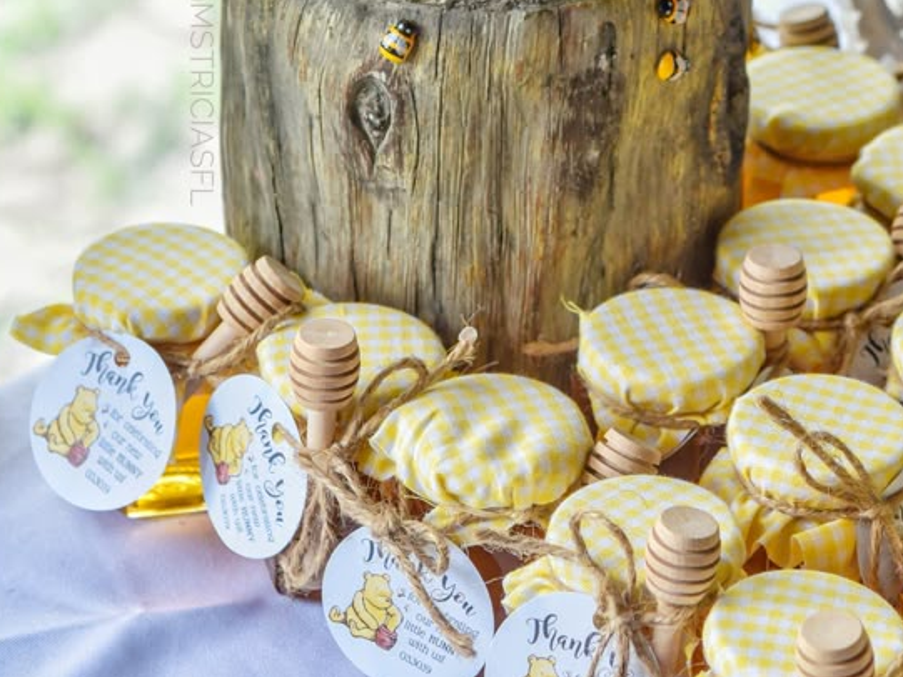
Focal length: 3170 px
> Guess how far the twine bow at 833,491 is from the lens. Reply in plain English.
The camera is 81 centimetres from the twine bow at 833,491.
> The white and yellow checkered cloth lid at 633,522 — how long is it? Reply in plain English.
I'd say 6 centimetres.
